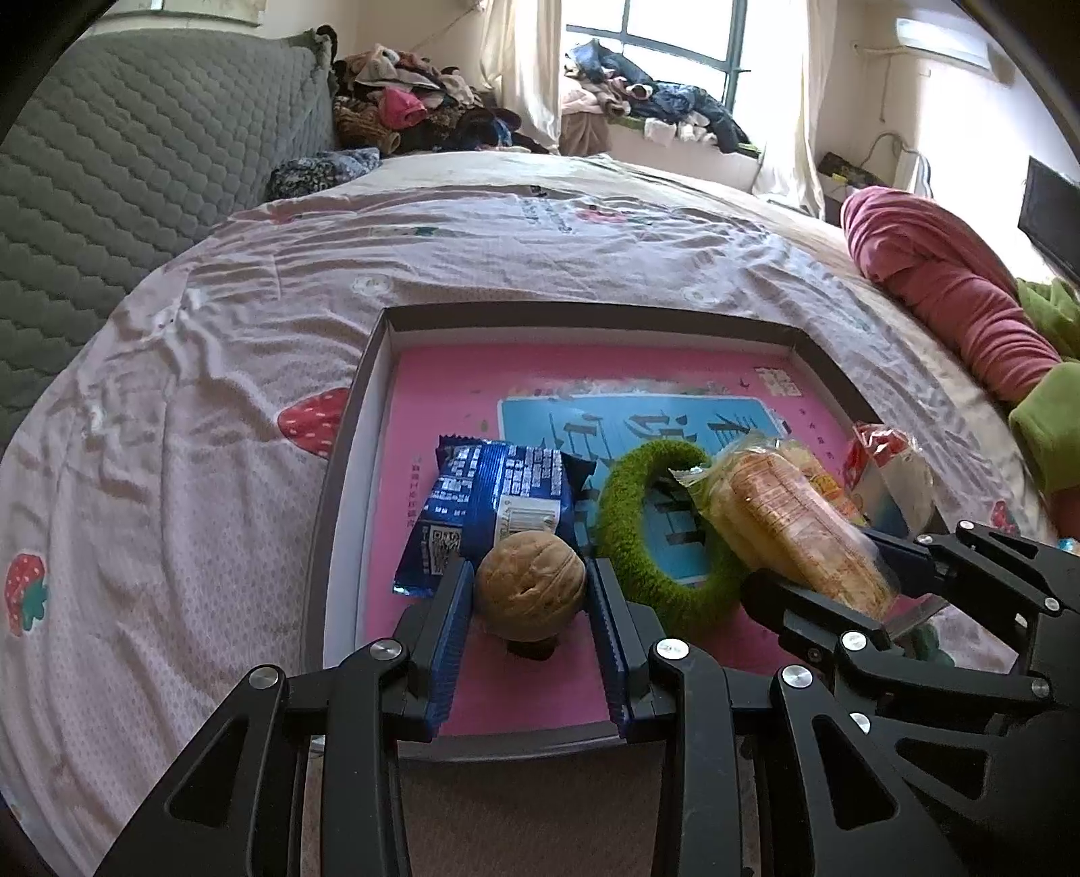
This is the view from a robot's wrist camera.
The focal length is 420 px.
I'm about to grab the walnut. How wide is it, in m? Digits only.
0.030
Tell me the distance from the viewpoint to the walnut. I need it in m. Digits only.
0.110
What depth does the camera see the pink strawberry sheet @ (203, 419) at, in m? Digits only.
0.193
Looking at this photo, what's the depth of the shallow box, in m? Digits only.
0.171
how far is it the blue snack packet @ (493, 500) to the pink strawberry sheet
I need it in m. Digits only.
0.194
